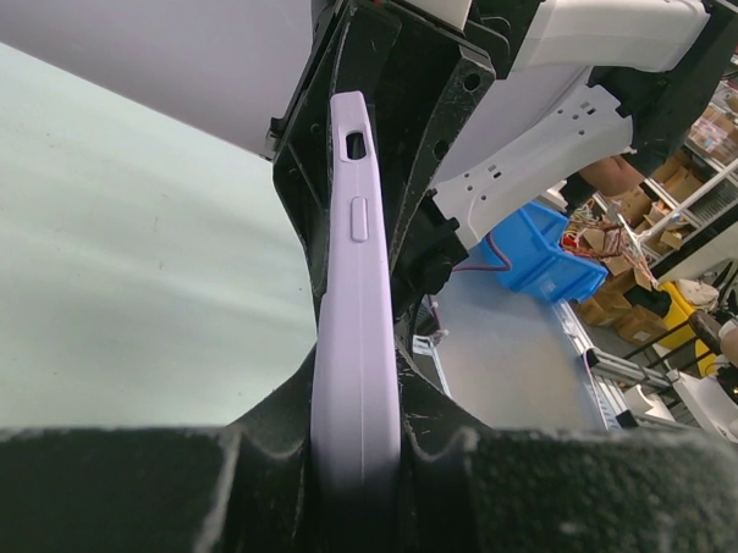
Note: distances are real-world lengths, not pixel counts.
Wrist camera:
Euclidean distance pixel [708, 232] to pixel [720, 266]: 336 millimetres
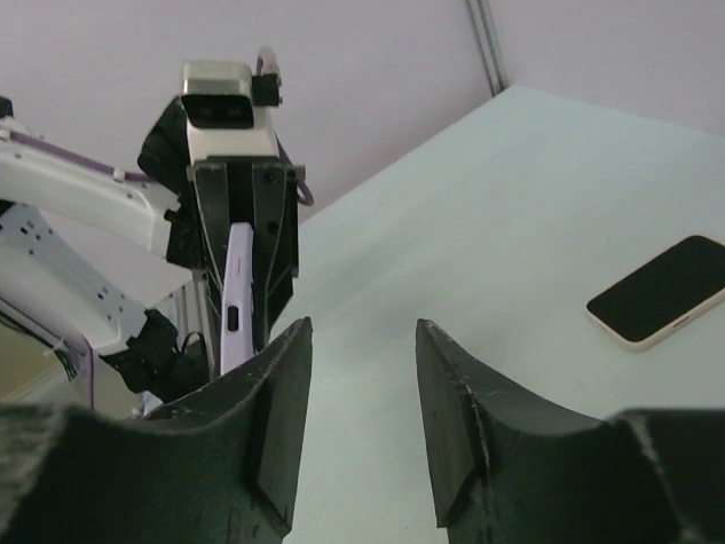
Euclidean distance pixel [57, 243] to pixel [369, 221]: 452 millimetres
